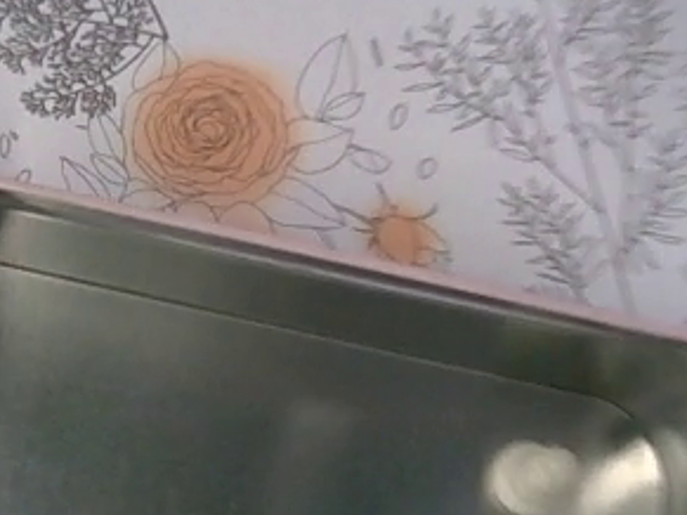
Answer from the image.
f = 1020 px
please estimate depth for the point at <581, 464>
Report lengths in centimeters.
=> Estimated at 23.0 cm.
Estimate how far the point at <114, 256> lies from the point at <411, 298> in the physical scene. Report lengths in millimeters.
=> About 62 mm apart.
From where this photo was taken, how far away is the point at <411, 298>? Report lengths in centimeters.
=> Looks like 19.6 cm.
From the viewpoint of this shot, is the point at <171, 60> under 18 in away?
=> yes
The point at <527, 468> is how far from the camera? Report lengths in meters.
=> About 0.217 m from the camera.
